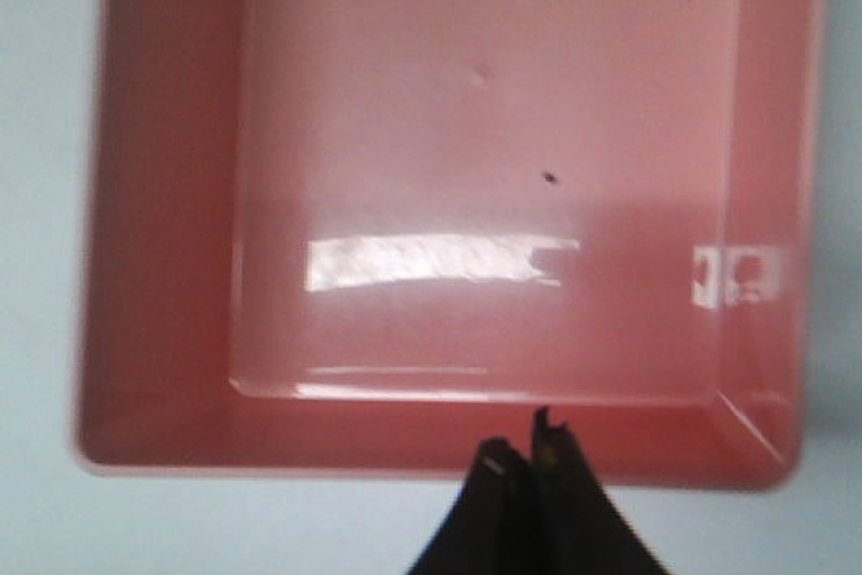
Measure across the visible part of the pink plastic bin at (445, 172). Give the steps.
True size ≈ 23.3 cm
Opposite edges: (95, 180), (809, 199)
Size in pixels = √((809 − 95)² + (199 − 180)²) = 714 px
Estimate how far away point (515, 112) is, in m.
0.36
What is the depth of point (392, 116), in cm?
36.1
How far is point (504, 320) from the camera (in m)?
0.35
